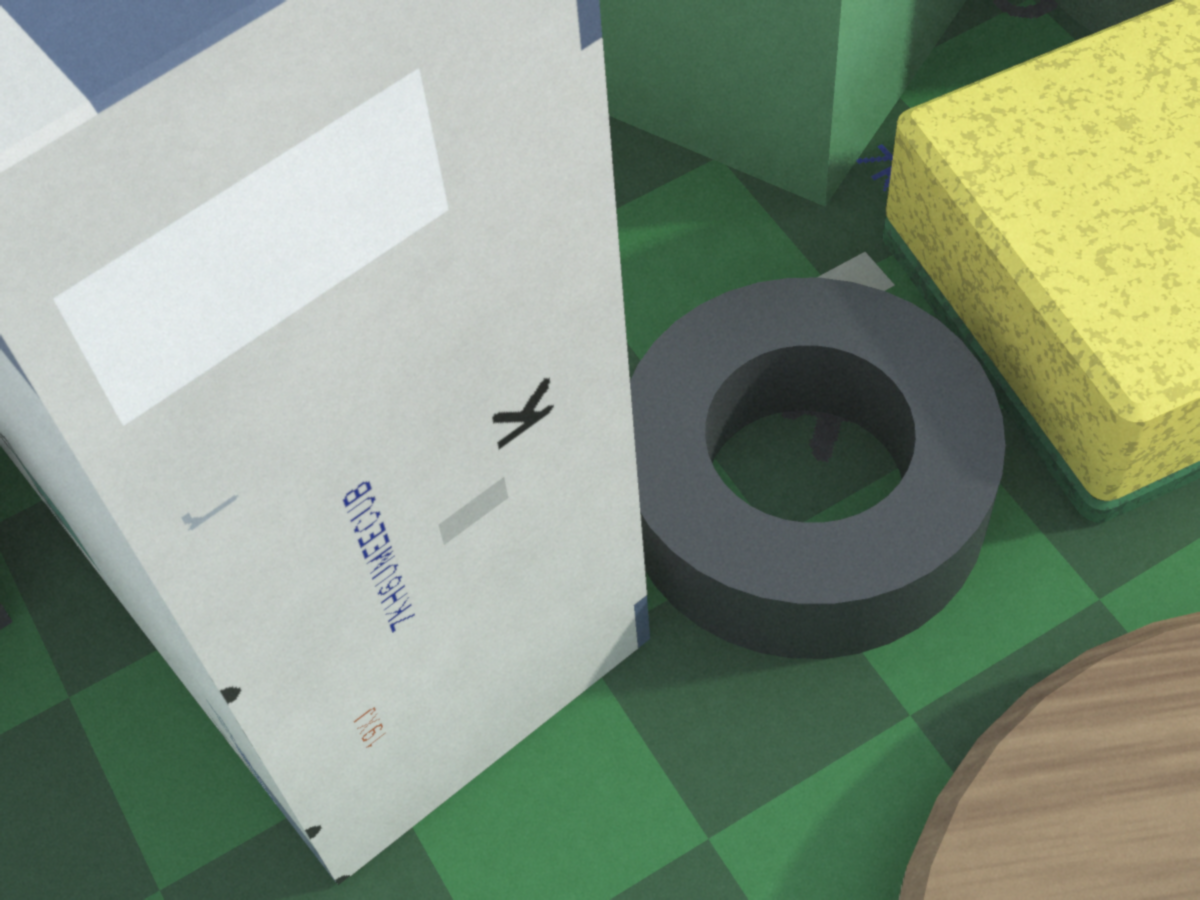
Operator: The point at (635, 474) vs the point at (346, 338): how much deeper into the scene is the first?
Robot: 62mm.
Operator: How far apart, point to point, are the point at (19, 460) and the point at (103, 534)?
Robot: 81mm.
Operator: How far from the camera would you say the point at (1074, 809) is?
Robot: 236mm.
